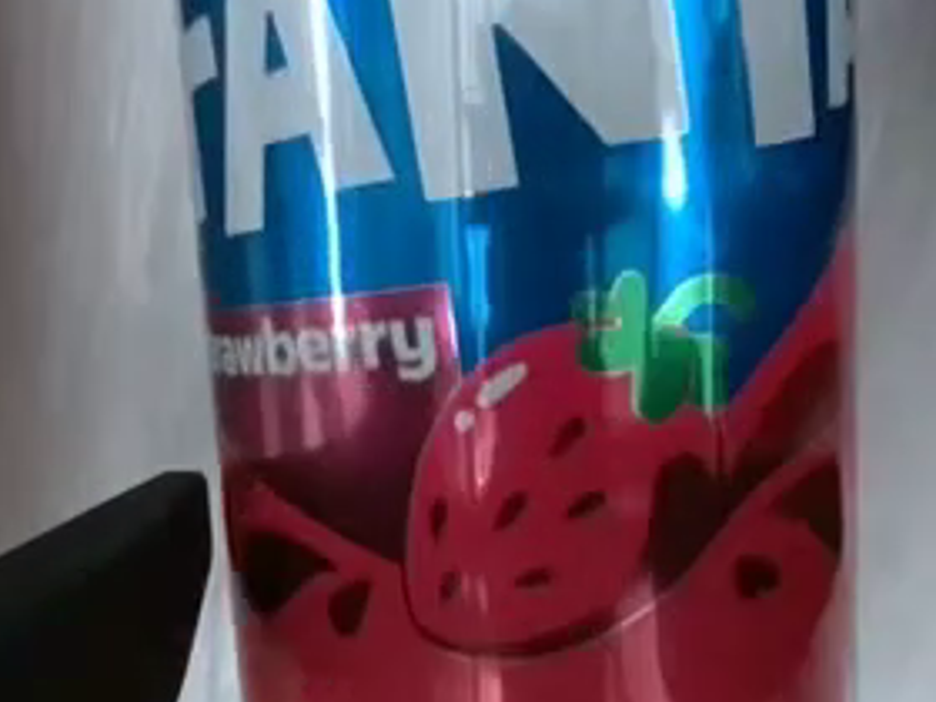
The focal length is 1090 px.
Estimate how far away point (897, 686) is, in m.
0.15
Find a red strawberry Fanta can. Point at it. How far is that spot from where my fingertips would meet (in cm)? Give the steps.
Where the fingertips would meet: at (570, 518), depth ≈ 11.0 cm
Red strawberry Fanta can: at (513, 319), depth ≈ 7.9 cm
Forward = object depth - fingertip depth = 7.9 - 11.0 = -3.1 cm
Right of the fingertips ≈ -0.7 cm
Down from the fingertips ≈ -2.0 cm
Straight-line distance = √(forward² + right² + down²) = √((-3.1)² + (-0.7)² + (-2.0)²) = 3.8 cm
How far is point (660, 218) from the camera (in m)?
0.08
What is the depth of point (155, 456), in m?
0.15
